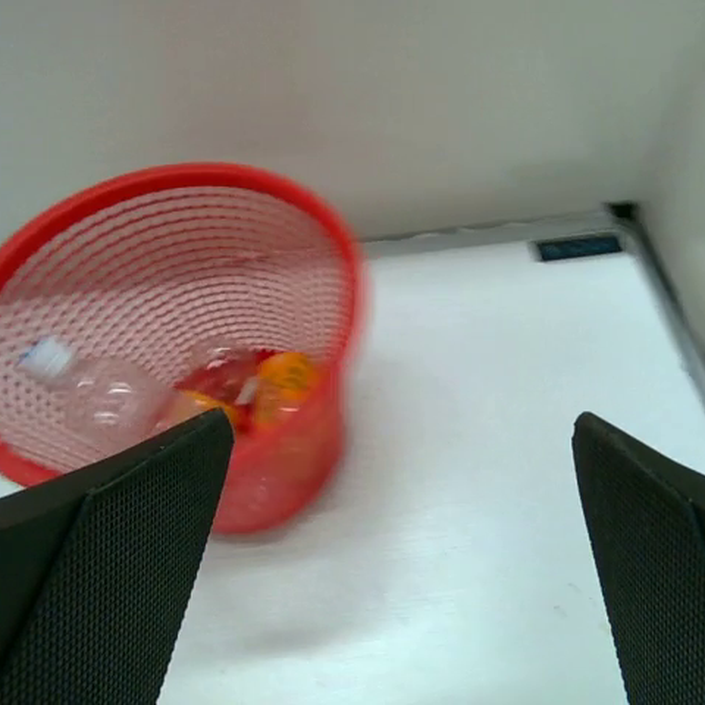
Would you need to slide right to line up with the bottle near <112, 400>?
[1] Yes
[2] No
[2]
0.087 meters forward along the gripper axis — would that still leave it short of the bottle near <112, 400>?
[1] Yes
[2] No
[1]
